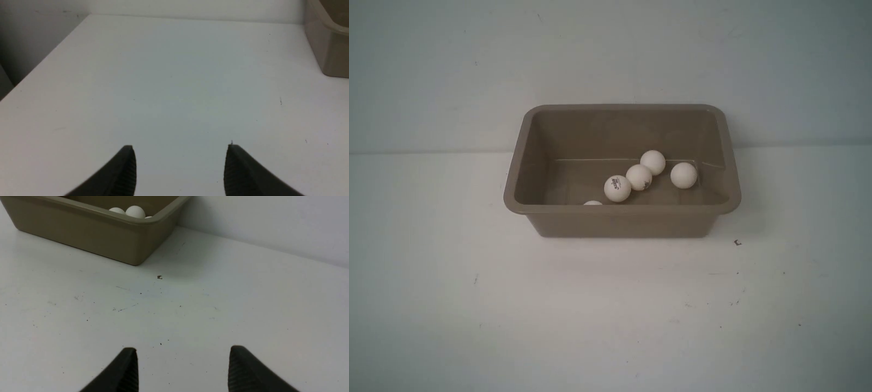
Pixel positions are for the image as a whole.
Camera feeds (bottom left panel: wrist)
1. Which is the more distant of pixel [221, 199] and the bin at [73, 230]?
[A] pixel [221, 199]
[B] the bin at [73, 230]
A
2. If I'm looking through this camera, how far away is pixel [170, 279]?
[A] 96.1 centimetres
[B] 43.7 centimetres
B
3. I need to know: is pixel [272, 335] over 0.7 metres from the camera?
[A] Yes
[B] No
B
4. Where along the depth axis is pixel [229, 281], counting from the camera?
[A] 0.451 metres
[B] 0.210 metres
A
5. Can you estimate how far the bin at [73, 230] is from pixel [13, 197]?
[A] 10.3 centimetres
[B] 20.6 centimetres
A
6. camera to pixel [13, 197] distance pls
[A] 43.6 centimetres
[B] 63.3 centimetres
A
